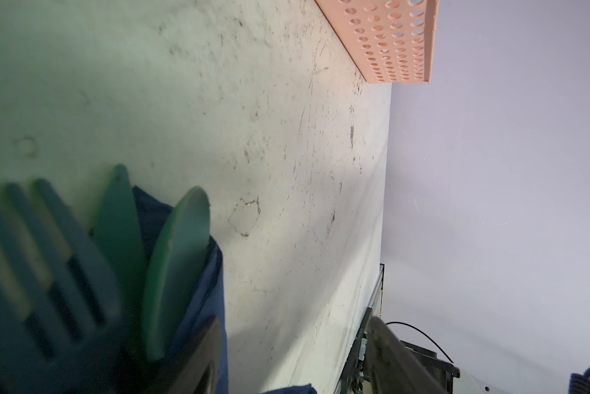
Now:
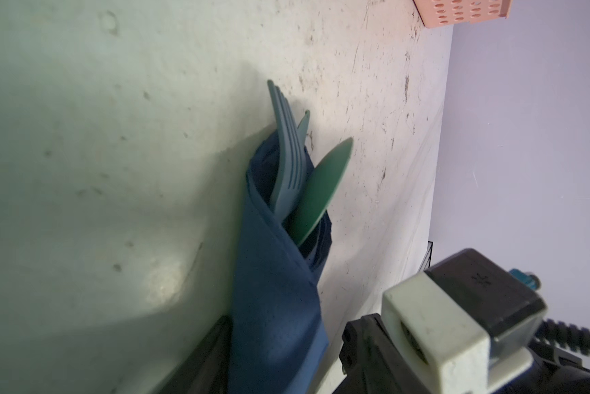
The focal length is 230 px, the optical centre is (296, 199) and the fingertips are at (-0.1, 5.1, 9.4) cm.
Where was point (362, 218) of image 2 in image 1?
[313, 263]
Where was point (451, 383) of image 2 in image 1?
out of view
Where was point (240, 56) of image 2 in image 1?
[180, 147]
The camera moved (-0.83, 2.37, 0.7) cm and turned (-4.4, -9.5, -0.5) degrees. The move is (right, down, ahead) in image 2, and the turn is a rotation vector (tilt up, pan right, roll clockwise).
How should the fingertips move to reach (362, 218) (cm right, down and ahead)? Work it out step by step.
In image 1: (313, 263)
Lens distortion: small, but non-square pixels can throw off triangulation
Depth by eye ≈ 20.7 cm
Right of the camera = (x - centre x) · depth / focal length = (362 - 296) · 20.7 / 230 = 5.9 cm
Down from the camera = (y - centre y) · depth / focal length = (218 - 199) · 20.7 / 230 = 1.7 cm
From the fingertips = (right, down, depth) - fingertips = (5.9, 1.7, 20.7) - (-0.1, 5.1, 9.4) = (6.0, -3.4, 11.3) cm
Between the fingers? no
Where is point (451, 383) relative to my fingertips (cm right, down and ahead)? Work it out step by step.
In image 1: out of view, so can't triangulate
Depth by eye ≈ 7.6 cm
Right of the camera ≈ 5.2 cm
Down from the camera ≈ 5.7 cm
From the fingertips = (right, down, depth) - fingertips = (5.2, 5.7, 7.6) - (-0.1, 5.1, 9.4) = (5.3, 0.6, -1.8) cm
Between the fingers? no
